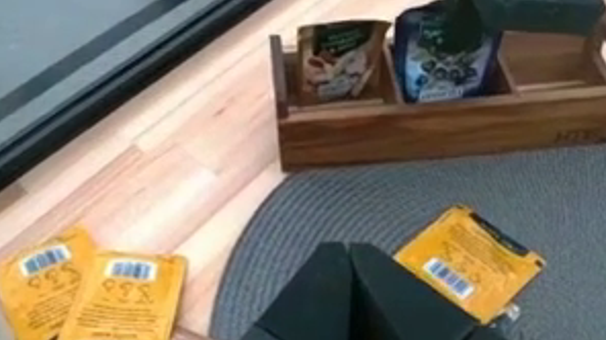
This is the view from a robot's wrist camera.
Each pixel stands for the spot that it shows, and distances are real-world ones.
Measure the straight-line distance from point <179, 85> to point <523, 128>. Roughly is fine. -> 0.26m
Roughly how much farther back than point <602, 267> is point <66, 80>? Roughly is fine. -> 1.37m
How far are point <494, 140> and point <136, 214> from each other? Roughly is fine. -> 0.25m
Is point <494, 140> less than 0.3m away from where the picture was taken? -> no
